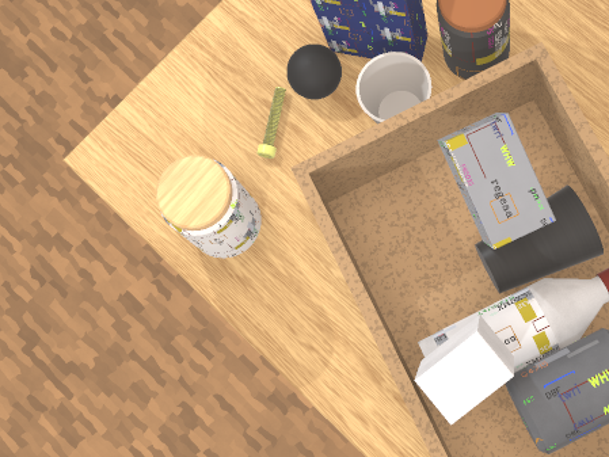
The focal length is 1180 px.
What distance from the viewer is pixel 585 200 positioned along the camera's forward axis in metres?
1.15

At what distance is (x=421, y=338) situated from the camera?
45.22 inches

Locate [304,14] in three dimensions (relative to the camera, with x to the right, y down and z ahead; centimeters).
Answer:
(0.0, -22.8, 124.7)

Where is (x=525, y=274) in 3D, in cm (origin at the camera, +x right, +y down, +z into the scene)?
(20.6, 4.3, 109.1)

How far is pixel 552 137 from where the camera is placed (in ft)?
3.84

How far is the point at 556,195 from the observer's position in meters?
1.10

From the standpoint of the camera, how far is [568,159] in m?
1.15

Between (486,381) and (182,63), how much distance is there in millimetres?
495

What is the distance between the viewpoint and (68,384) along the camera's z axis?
2033 millimetres

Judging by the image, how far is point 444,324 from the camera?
3.765ft

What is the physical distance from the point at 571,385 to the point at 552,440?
5.2cm

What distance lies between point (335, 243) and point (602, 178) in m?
0.25

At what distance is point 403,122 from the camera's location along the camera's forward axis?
1077mm
